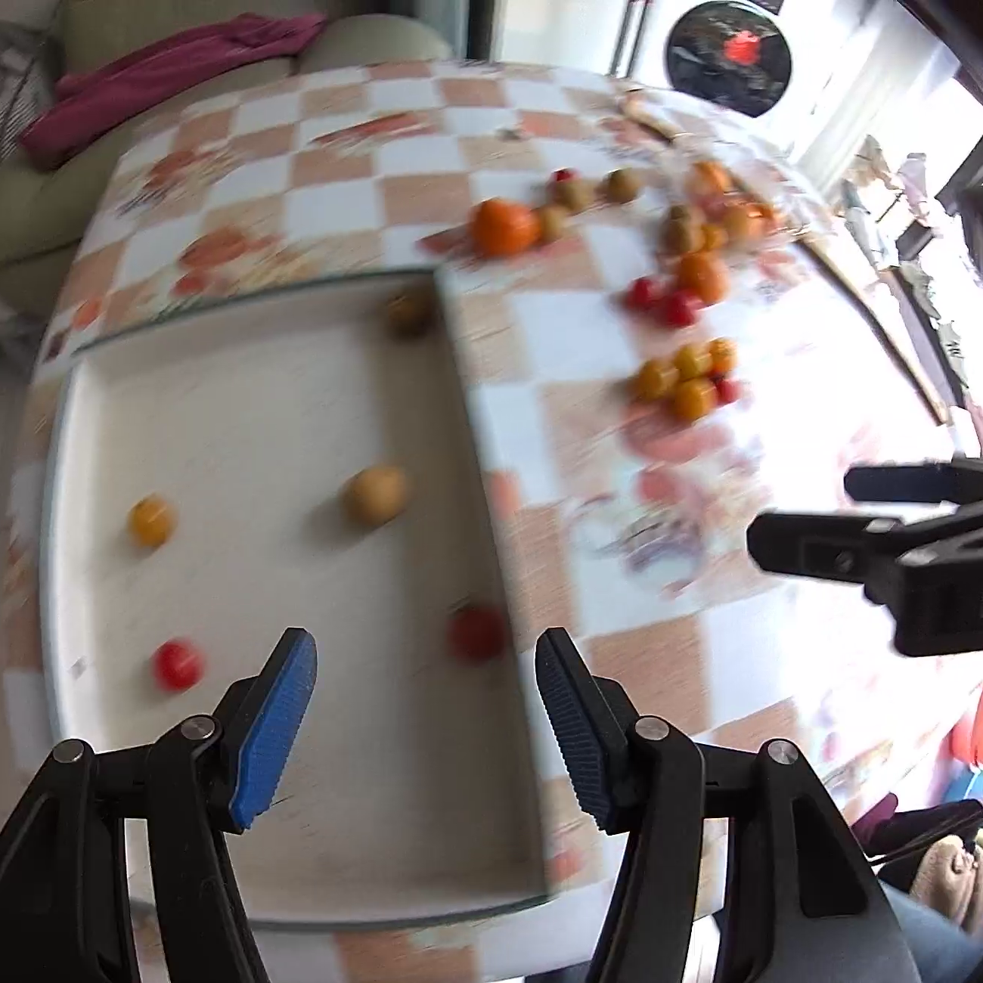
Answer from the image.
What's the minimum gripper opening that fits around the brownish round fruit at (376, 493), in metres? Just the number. 0.028
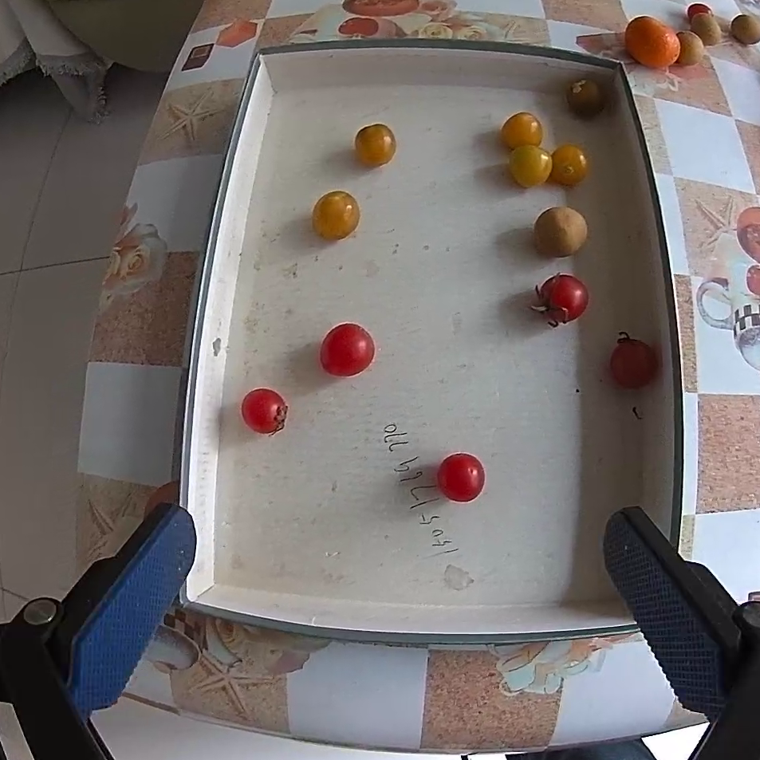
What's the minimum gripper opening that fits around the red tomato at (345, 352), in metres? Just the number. 0.024
